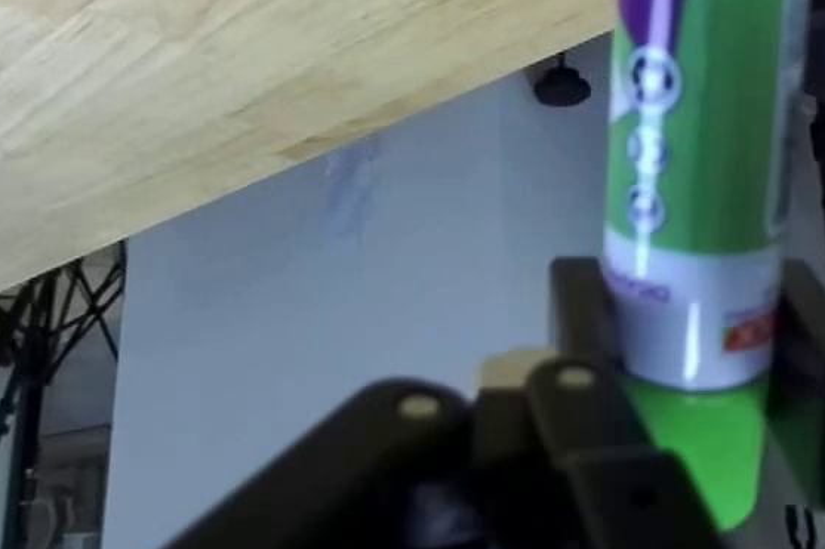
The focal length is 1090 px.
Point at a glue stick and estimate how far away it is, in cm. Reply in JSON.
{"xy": [714, 95], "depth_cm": 13.6}
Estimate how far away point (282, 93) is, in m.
0.52
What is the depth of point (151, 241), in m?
2.18
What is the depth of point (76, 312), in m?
3.40
